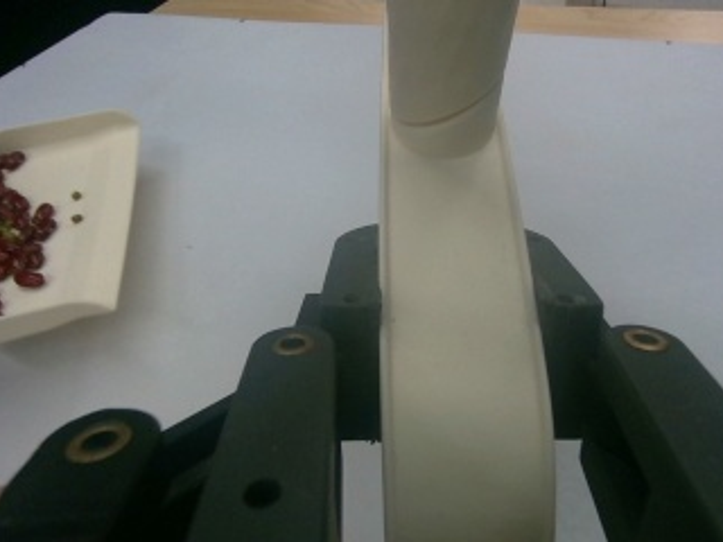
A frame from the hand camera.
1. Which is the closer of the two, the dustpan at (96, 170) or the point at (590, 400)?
The point at (590, 400).
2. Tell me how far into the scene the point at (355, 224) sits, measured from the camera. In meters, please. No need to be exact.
About 0.28 meters.
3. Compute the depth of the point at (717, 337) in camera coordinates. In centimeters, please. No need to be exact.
About 19 centimeters.
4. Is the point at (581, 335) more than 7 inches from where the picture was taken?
No.
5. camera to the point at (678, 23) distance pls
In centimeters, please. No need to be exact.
About 38 centimeters.
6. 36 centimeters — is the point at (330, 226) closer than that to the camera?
Yes.
